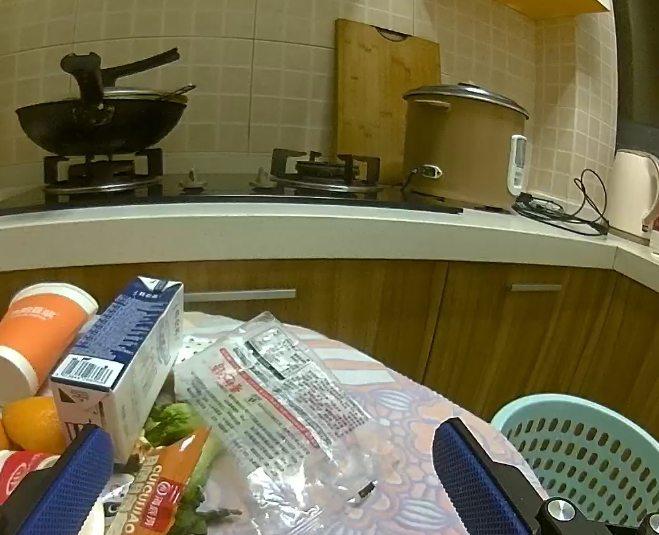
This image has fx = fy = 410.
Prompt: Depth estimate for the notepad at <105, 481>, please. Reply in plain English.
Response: I can't tell, because I don't see any notepad.

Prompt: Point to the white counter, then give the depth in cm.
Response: <207, 233>, 41.6 cm

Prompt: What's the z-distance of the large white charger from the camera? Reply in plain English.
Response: This image doesn't seem to have a large white charger in it.

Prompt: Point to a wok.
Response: <102, 120>

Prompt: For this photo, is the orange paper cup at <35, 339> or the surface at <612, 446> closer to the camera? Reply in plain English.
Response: That's the orange paper cup at <35, 339>.

